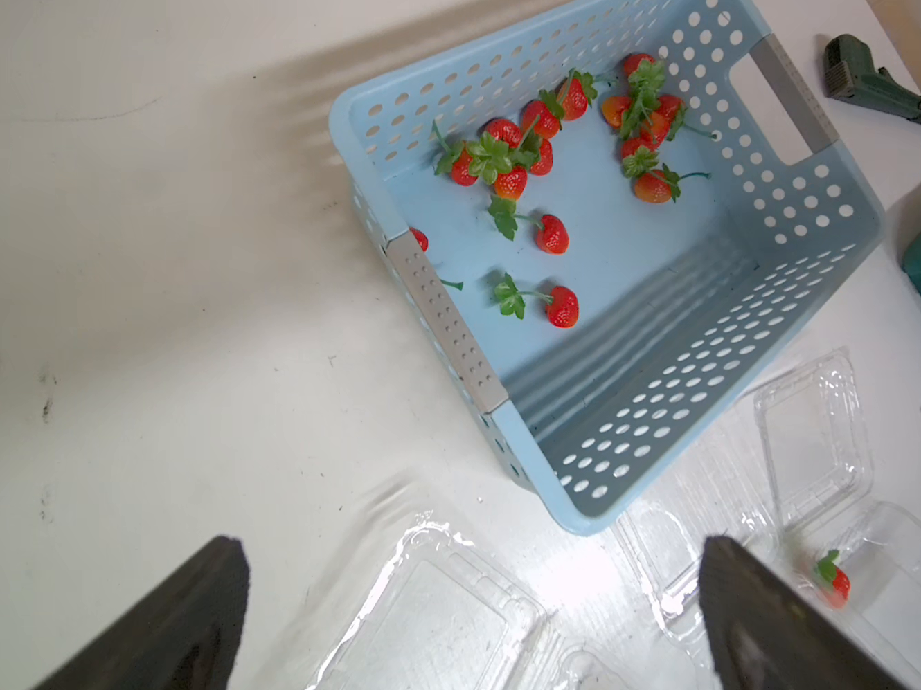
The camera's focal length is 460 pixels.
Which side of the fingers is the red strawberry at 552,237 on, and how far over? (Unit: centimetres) 5.1 cm right
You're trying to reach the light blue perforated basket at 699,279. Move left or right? right
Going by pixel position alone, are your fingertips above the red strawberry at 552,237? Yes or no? no
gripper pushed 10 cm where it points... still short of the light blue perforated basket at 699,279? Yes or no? yes
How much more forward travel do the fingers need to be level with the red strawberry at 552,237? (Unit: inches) 8.8 in
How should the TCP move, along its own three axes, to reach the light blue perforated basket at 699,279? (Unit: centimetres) 16.8 cm right, then 5.9 cm down, then 25.2 cm forward
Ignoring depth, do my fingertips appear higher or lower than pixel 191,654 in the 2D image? higher
